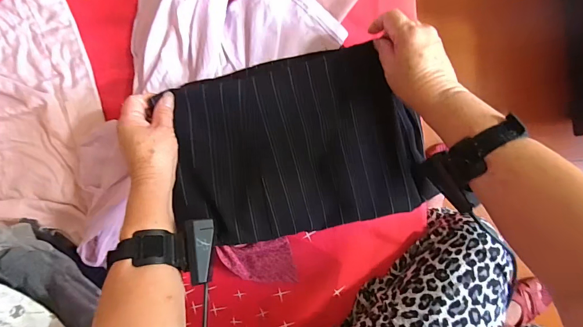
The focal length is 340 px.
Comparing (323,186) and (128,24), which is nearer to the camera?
(323,186)

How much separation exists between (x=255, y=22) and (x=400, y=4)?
202 mm

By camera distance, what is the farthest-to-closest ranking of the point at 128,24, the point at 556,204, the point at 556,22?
the point at 556,22 > the point at 128,24 > the point at 556,204

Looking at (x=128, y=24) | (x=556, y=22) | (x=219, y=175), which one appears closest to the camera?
(x=219, y=175)

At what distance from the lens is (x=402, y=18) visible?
1.195 ft

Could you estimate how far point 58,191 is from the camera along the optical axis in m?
0.52

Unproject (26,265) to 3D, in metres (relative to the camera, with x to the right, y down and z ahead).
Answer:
(-0.331, 0.127, 0.426)

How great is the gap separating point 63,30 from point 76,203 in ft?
0.88

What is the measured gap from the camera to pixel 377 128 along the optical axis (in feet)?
1.44

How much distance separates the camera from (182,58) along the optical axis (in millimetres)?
477

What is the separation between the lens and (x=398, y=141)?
43.4 centimetres

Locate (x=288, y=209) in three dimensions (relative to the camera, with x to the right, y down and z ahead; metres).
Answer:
(-0.004, 0.060, 0.440)

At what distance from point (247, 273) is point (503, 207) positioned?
334 mm

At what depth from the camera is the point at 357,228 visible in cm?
47.3

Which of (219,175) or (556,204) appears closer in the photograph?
(556,204)

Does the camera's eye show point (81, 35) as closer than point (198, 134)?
No

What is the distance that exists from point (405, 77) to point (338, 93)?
93 mm

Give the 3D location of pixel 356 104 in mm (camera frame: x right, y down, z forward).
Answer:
(83, -75, 436)

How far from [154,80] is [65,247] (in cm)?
27.0

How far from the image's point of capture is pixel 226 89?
0.43 metres

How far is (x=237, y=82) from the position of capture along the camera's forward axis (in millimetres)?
429

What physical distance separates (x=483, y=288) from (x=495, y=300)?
2.1 centimetres

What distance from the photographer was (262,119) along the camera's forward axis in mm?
421
